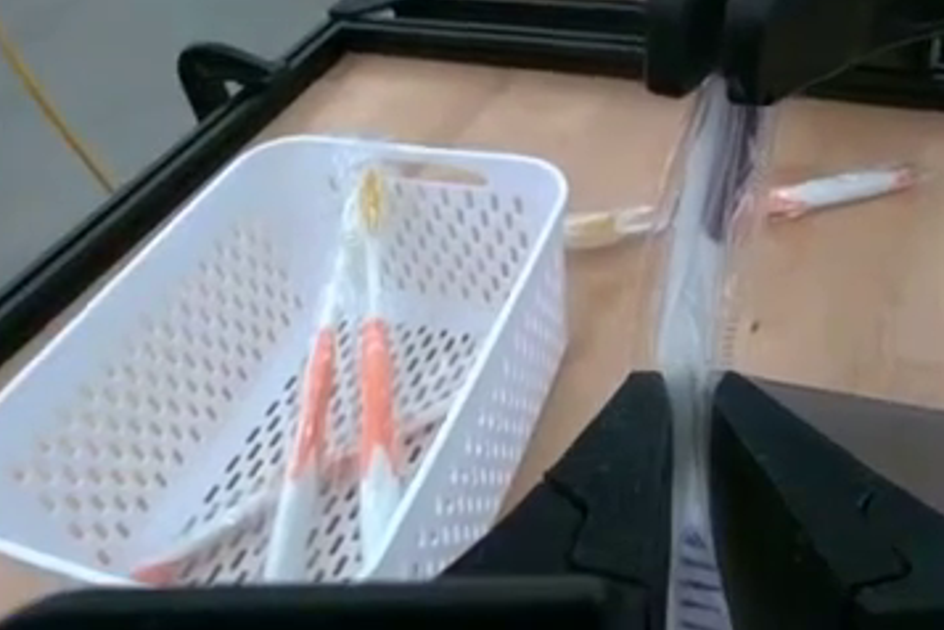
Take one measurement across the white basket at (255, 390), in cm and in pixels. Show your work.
Actual size ≈ 17.7 cm
Opposite edges: (35, 358), (556, 367)
Size in the image = sqrt((556 - 35)^2 + (367 - 358)^2) = 521 px
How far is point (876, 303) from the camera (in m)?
0.374
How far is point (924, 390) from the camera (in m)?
0.336
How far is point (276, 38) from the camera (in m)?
2.480
